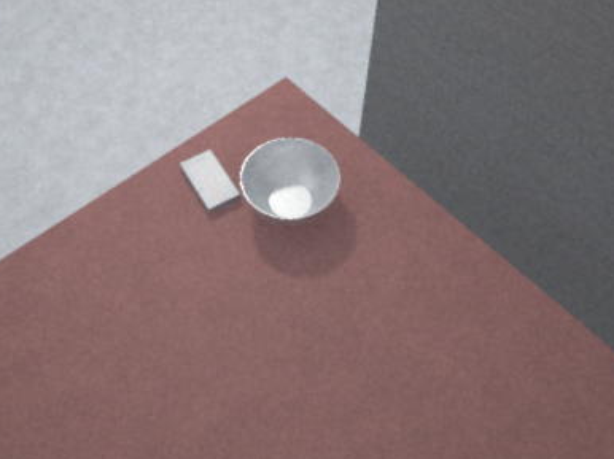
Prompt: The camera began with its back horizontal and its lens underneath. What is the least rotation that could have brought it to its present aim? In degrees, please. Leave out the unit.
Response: 30

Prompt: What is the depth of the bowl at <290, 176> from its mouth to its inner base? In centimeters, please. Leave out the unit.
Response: 8.0

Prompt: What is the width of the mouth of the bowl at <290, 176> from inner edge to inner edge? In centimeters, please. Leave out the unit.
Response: 18.0

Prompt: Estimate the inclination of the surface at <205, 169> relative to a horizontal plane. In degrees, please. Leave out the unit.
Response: 0

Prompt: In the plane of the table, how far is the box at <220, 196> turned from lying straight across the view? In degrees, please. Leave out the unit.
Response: 58

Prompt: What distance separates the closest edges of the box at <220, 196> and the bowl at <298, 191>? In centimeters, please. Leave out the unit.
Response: 2.7

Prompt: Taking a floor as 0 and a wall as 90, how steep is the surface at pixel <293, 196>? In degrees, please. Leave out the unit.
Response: 0

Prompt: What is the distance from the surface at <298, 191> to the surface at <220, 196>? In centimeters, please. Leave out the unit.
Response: 15.2

